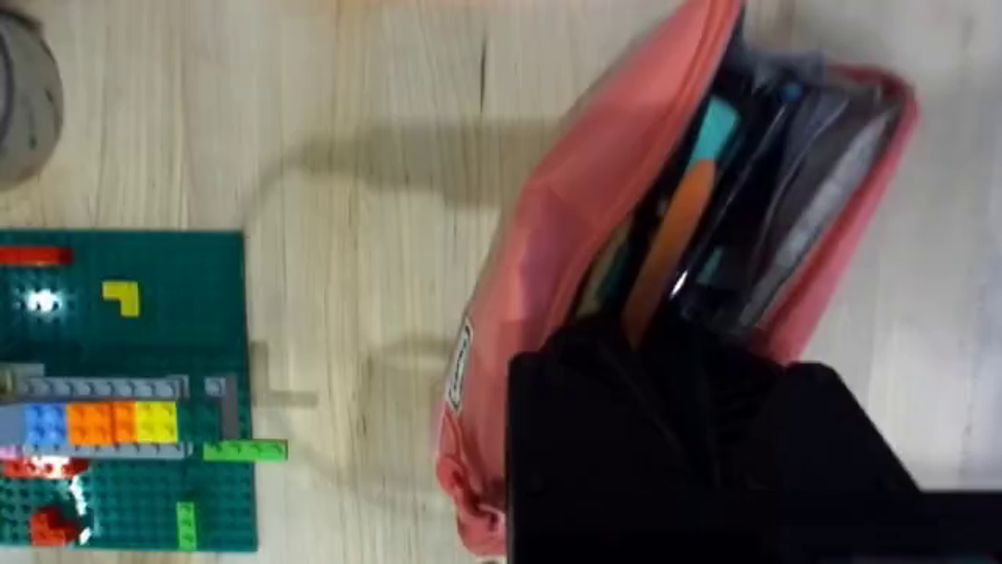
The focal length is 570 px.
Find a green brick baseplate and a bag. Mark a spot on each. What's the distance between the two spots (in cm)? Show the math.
Green brick baseplate: at (259, 448), depth ~ 22.0 cm
Bag: at (600, 188), depth ~ 20.6 cm
Gap across the image ~ 16.2 cm
Depth gap = 22.0 - 20.6 = 1.4 cm
Total distance = sqrt(gap across the image**2 + depth gap**2) = sqrt(16.2**2 + 1.4**2) = 16.3 cm
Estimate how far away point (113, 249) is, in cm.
26.5
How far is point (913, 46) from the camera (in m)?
0.248
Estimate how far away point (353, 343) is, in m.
0.271
